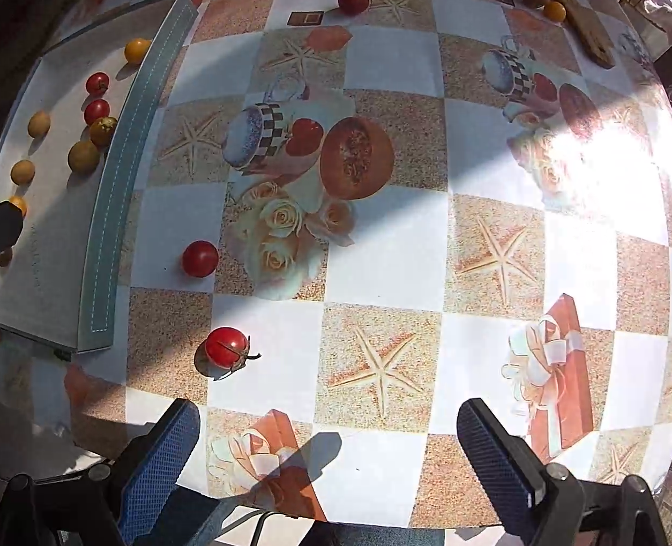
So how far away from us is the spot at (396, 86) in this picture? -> The spot at (396, 86) sits about 18.4 centimeters away.
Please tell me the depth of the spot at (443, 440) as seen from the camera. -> Around 15.8 centimeters.
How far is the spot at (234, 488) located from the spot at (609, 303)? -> Around 26.5 centimeters.
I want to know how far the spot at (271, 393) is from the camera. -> About 16.9 centimeters.
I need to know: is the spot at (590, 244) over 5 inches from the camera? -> yes
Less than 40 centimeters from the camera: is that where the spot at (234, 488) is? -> yes
